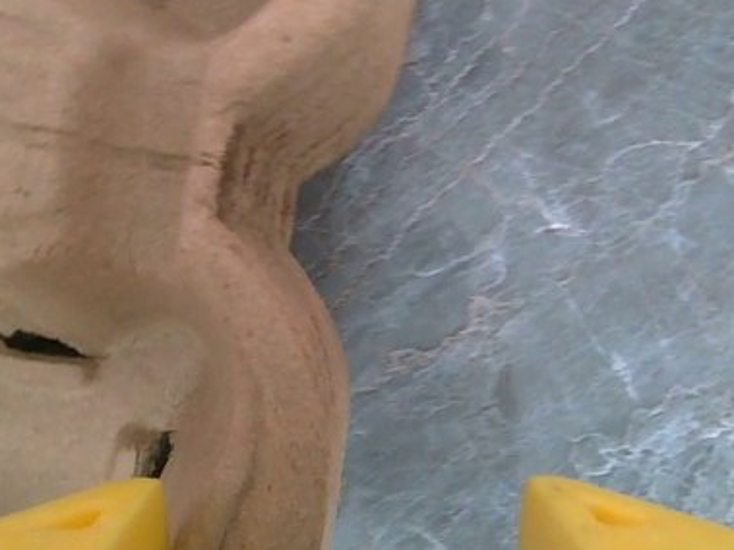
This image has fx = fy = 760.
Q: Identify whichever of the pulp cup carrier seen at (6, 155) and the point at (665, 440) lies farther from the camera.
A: point at (665, 440)
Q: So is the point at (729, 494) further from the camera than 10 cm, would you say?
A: Yes
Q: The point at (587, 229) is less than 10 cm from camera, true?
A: No
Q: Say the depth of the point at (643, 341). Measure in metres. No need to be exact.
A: 0.19
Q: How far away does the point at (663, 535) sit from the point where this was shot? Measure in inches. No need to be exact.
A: 3
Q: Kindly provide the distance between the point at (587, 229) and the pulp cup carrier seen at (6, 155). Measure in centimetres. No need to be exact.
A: 14
